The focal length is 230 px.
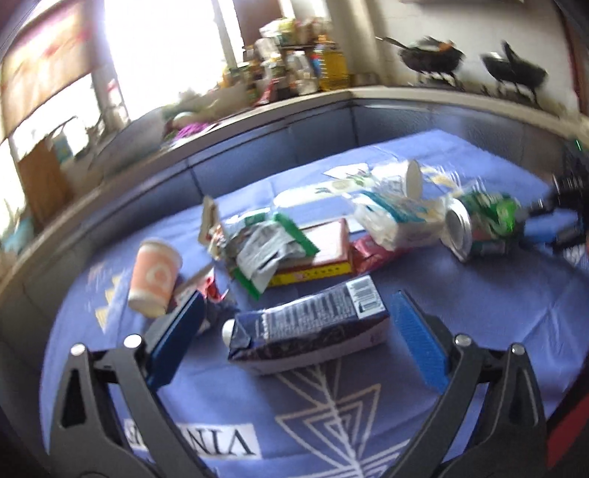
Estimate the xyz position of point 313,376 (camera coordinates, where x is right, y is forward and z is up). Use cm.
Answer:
(1.5, 16.6, -11.4)

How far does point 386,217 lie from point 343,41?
4.646ft

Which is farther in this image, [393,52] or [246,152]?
[393,52]

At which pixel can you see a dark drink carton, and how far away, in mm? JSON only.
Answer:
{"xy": [309, 326], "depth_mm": 147}

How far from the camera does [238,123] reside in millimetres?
638

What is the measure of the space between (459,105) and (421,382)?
822mm

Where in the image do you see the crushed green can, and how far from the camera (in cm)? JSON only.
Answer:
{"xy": [480, 227], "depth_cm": 17.3}

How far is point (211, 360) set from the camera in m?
0.192

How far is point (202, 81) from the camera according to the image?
985 mm

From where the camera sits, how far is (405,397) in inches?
5.14

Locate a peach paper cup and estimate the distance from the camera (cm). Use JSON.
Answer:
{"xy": [155, 276], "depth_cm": 23.3}

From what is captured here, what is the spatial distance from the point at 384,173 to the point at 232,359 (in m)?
0.270

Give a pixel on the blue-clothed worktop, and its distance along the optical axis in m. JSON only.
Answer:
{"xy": [480, 309], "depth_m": 0.159}

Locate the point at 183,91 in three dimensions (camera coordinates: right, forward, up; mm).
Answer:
(-562, 873, 732)

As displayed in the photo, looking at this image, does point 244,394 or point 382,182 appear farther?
point 382,182

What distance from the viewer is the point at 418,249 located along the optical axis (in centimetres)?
23.8

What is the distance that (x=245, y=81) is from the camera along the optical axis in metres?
1.031

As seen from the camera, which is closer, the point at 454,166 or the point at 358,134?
the point at 454,166

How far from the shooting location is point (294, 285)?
24.1 centimetres

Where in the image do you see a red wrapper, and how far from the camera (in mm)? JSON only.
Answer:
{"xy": [212, 290], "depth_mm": 233}

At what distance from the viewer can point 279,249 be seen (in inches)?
8.27

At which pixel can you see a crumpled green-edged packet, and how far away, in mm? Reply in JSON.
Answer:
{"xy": [268, 250], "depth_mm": 213}

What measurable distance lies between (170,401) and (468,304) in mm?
306
